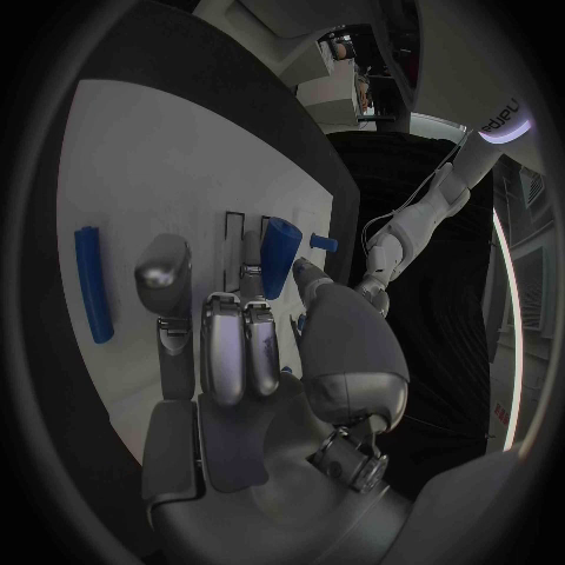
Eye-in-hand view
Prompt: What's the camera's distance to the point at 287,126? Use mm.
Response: The camera is 163 mm from the point at 287,126.

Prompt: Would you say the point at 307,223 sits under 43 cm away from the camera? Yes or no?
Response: yes

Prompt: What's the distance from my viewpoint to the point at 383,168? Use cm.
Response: About 103.6 cm from the camera.

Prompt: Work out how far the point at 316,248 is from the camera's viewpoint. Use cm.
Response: 28.0 cm or so.

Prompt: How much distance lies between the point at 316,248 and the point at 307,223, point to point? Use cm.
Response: My estimate is 5.2 cm.

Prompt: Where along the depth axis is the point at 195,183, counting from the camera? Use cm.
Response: 9.8 cm, roughly.

